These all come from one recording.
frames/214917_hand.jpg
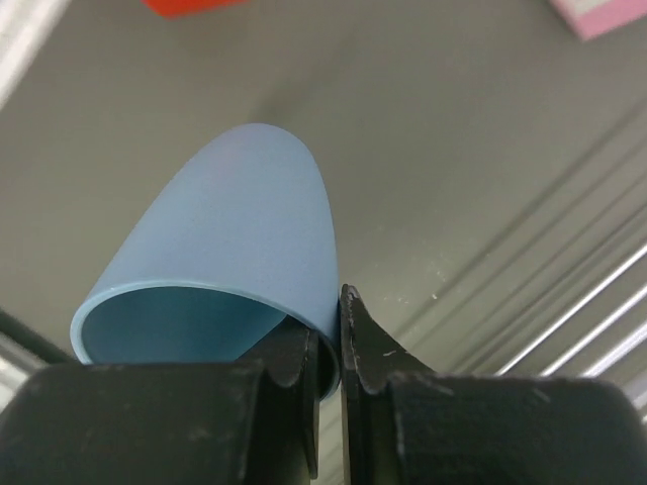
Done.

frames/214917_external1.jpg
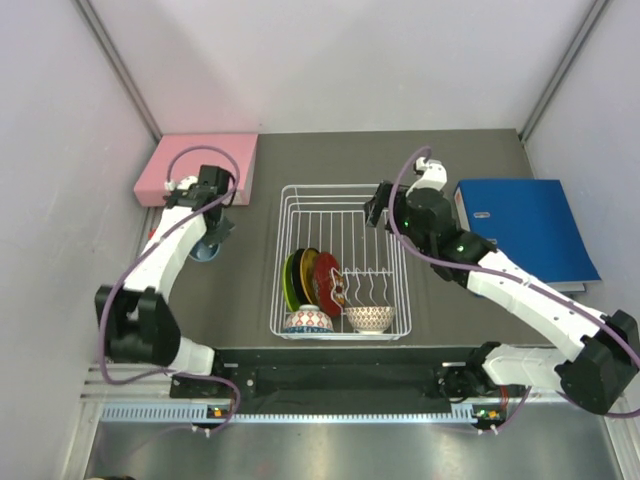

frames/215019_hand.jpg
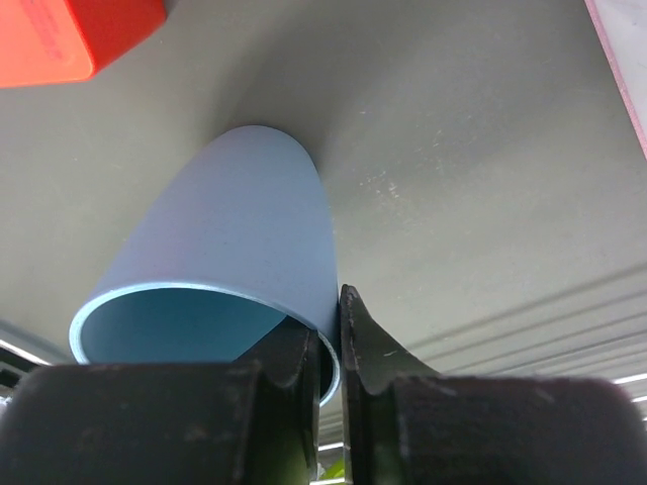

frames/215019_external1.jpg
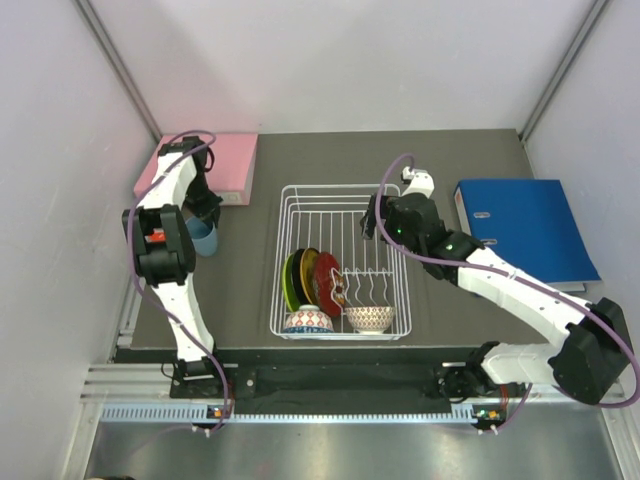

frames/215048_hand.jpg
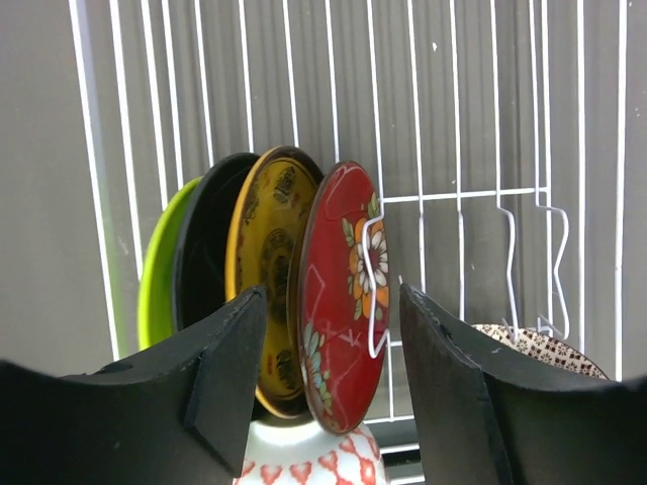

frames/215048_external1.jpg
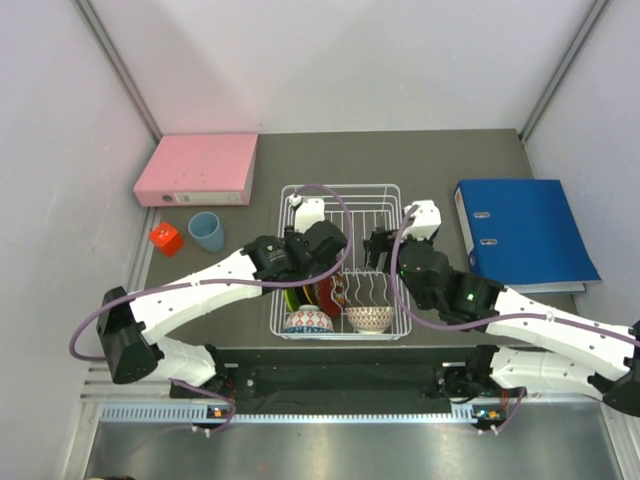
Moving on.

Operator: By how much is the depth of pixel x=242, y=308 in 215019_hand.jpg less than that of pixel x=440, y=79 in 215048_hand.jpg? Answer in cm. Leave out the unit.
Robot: 15.3
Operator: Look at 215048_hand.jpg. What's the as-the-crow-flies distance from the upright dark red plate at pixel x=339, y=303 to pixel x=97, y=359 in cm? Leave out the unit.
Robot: 20.5
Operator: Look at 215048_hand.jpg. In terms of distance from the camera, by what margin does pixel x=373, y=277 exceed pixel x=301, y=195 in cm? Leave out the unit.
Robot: 5.1
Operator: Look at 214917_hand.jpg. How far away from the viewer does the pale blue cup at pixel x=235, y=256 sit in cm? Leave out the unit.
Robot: 10.0
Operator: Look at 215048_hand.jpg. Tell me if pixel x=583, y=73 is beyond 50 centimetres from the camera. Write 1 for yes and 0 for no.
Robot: 0
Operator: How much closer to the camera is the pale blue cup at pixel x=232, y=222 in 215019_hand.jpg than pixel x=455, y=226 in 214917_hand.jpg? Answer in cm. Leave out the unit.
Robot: 16.9
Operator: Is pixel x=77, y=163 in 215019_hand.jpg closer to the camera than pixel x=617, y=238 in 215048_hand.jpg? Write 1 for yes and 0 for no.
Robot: 1
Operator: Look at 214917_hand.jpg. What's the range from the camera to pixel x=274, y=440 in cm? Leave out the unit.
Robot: 4.4
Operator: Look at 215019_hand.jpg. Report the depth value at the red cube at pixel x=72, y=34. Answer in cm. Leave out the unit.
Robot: 10.1
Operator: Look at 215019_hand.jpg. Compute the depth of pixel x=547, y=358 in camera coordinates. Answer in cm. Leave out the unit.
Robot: 26.6
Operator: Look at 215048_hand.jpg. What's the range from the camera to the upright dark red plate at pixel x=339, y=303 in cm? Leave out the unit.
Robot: 23.8
